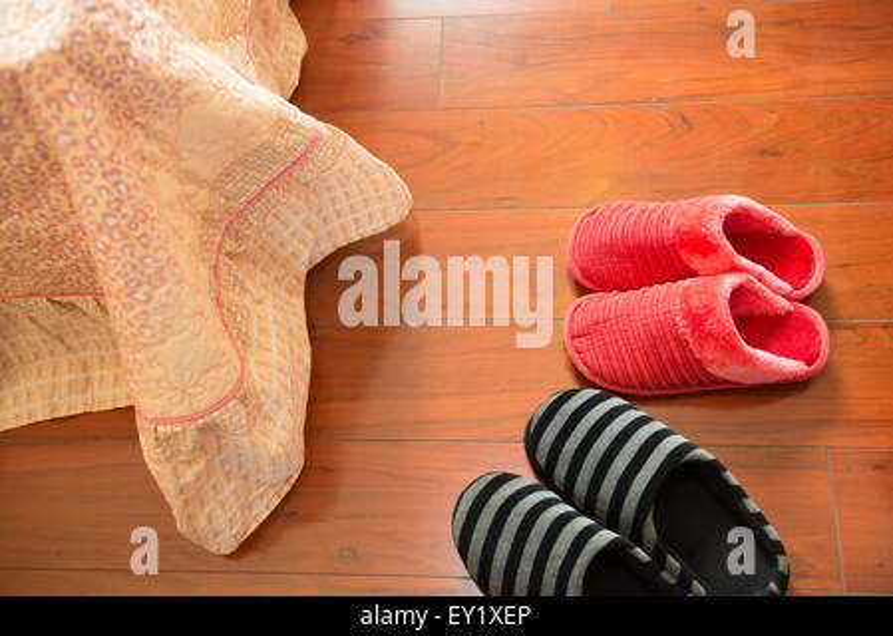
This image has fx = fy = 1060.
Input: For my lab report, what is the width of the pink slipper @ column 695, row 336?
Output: 10.8 cm
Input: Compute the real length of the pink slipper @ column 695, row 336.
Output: 25.5 cm end to end.
